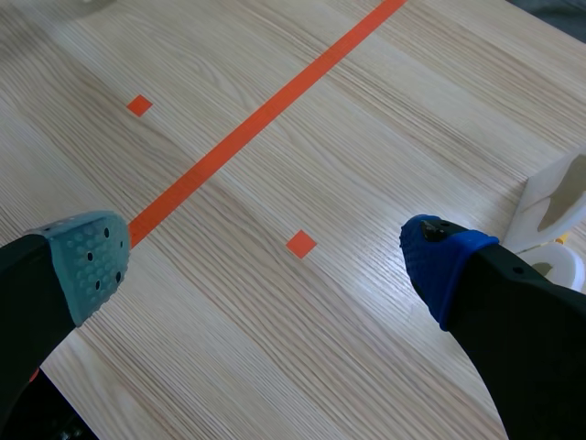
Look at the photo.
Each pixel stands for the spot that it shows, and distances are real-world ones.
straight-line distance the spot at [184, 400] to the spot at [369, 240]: 19.7 cm
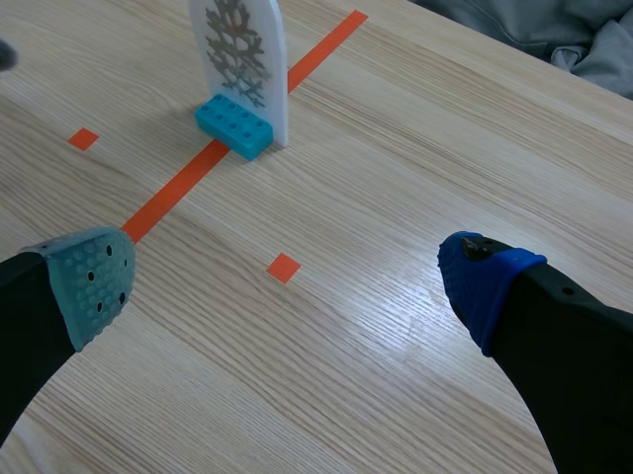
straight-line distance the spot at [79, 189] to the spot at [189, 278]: 12.6 cm
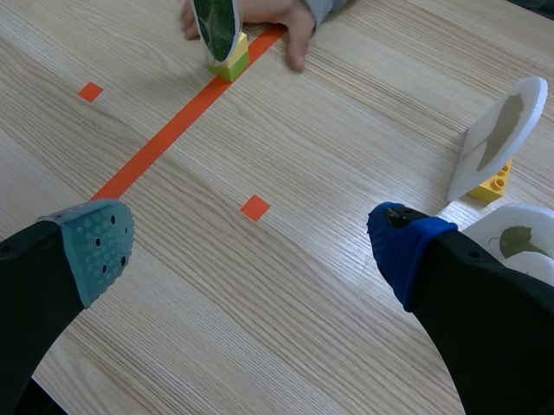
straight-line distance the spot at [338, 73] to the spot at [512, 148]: 19.5 cm
